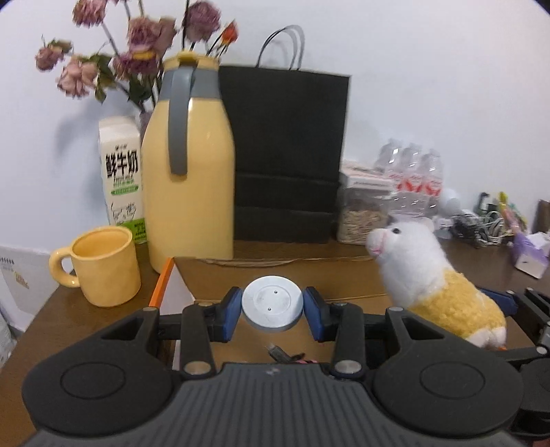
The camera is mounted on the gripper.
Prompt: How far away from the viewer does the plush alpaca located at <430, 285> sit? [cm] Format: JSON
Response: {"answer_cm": 12.5}

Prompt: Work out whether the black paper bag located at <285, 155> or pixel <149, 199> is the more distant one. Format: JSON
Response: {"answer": "black paper bag located at <285, 155>"}

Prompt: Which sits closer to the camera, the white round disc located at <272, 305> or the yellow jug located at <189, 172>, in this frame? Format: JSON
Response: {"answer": "white round disc"}

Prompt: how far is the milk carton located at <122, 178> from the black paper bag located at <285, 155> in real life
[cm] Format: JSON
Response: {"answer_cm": 28.8}

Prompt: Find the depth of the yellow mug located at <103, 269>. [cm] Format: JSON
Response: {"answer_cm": 25.9}

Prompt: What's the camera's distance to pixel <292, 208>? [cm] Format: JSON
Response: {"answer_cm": 47.9}

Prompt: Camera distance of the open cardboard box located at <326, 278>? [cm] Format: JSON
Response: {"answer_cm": 32.4}

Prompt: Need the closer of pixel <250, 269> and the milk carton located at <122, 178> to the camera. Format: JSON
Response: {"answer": "pixel <250, 269>"}

